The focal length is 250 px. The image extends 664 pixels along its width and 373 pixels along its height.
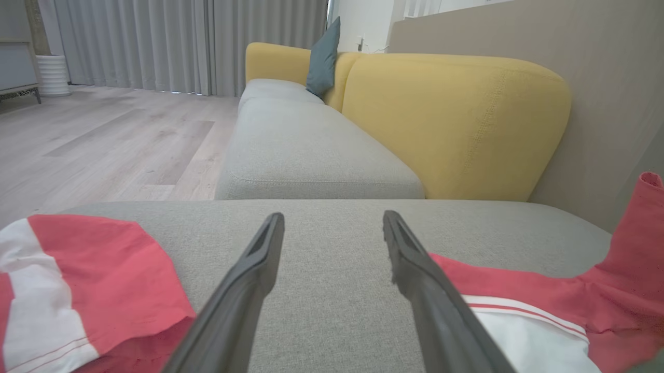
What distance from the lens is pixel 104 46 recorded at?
2741 mm

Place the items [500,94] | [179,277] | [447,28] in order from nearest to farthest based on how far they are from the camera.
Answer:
[179,277]
[500,94]
[447,28]

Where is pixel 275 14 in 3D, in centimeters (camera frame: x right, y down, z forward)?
(-69.7, -223.9, 303.9)

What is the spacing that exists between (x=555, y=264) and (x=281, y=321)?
0.399 meters

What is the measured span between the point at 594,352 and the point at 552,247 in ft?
0.743

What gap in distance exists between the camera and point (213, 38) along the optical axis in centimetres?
299.1

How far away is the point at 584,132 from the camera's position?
646 mm

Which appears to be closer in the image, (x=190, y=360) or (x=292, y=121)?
(x=190, y=360)

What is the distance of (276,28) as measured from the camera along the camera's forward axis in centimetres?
311.4

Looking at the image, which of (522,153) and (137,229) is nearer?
(137,229)

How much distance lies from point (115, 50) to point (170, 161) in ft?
8.593

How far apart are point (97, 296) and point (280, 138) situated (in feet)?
2.045

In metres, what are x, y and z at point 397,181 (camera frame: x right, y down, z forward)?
(0.177, -0.044, 0.692)

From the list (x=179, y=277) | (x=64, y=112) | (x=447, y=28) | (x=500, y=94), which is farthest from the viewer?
(x=64, y=112)

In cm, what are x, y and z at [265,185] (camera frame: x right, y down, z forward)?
(-15.5, -2.9, 58.5)

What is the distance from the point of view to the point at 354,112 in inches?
53.89

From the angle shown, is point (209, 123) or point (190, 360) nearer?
point (190, 360)

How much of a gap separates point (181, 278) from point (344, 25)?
298.1cm

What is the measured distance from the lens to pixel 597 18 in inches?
23.64

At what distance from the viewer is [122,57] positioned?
2.839m

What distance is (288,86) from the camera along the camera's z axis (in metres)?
2.020

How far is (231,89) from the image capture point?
329.9 centimetres

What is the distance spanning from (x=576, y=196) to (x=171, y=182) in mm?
1505
